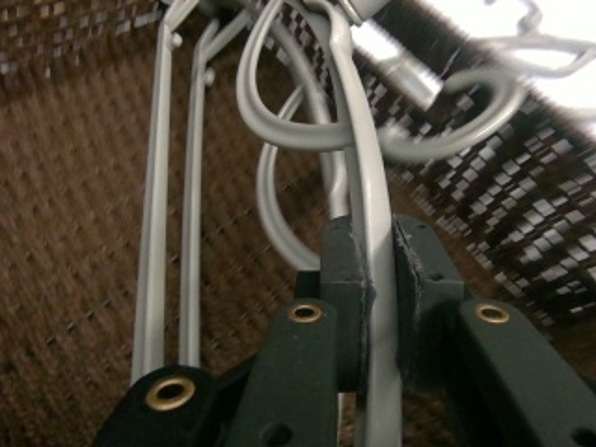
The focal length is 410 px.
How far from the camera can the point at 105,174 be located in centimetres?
26.9

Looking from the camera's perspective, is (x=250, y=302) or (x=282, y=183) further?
(x=282, y=183)

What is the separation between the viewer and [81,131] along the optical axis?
11.10 inches

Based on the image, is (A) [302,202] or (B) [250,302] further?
(A) [302,202]

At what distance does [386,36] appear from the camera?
226 mm

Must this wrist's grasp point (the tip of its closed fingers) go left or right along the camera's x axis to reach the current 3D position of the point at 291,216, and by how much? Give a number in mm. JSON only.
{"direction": "left", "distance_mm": 24}

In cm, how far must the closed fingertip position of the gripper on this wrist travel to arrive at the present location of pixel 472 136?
7.5

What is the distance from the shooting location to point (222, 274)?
0.247 meters

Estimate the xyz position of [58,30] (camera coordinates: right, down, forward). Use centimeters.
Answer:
(-16.5, -13.4, 29.6)

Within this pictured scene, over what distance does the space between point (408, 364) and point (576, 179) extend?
0.159 m

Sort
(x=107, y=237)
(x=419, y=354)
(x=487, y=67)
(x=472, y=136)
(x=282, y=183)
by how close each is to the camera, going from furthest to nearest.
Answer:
(x=282, y=183) → (x=107, y=237) → (x=487, y=67) → (x=472, y=136) → (x=419, y=354)

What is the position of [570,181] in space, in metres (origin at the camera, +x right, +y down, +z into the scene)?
(0.132, -0.020, 0.182)

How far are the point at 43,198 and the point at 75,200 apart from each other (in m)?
0.018

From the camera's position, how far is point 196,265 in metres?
0.245

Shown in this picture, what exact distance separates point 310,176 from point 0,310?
19.0cm

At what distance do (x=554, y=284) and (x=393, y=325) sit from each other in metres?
0.189

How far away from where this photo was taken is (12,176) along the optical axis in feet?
0.865

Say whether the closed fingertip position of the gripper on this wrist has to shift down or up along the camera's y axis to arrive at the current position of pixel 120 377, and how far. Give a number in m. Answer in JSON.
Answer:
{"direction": "down", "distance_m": 0.072}

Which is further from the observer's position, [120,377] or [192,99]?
[192,99]

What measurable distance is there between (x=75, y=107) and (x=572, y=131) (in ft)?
0.995

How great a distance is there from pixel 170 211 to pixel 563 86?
1.205 ft

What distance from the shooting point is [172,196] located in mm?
265

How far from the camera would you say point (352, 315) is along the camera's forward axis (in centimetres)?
7.6

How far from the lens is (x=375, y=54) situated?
0.792ft

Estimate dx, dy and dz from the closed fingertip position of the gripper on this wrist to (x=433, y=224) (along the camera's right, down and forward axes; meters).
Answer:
(0.073, -0.007, 0.161)

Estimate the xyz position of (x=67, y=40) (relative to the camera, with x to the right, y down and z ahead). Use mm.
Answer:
(-163, -131, 304)

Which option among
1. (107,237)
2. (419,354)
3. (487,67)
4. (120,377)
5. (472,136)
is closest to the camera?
(419,354)
